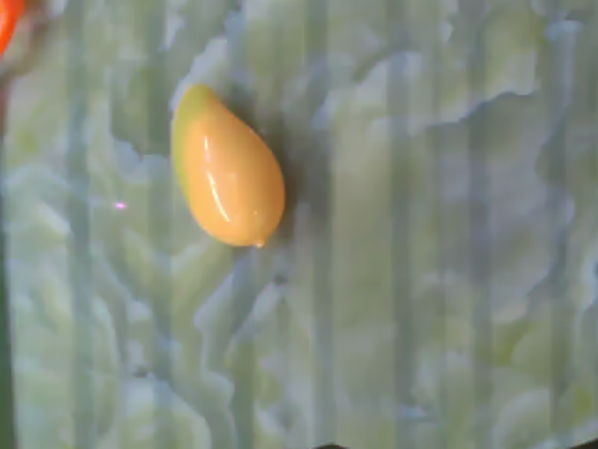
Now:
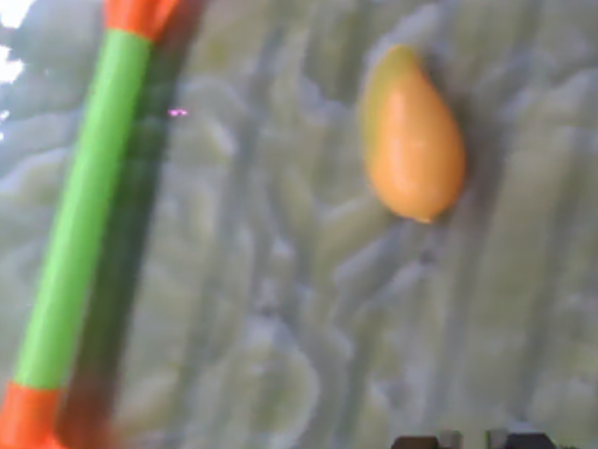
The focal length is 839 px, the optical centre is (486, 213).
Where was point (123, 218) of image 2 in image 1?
out of view
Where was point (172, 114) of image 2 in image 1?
[2, 211]
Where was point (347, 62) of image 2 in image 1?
[153, 115]
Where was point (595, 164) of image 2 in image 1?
[414, 146]
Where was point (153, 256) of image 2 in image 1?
[19, 349]
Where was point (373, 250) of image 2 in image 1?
[228, 285]
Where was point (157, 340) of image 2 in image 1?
[45, 428]
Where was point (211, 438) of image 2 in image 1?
out of view
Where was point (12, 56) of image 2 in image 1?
out of view
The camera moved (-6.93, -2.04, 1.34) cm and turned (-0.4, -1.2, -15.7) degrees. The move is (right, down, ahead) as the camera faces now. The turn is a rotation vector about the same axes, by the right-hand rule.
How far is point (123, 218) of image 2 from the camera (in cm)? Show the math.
Match in image 1: out of view, so can't triangulate
Depth: about 40.9 cm
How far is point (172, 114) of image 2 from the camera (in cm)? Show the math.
Match in image 1: (2, 211)
Lens distortion: small
With the camera's turn undone = (2, 211) rotated by (0.4, 1.2, 15.7) degrees = (44, 78)
Shift in x = 44 - 172 = -128 px
Pixels from centre = 44 - 486 = -442 px
Depth = (focal length * move right - pixels from centre * move ahead) / shift = (839 * (-6.93) - (-442) * 1.34) / (-128) = (-5814.27 - (-592.28)) / (-128) = -5221.99 / (-128) = 40.8 cm
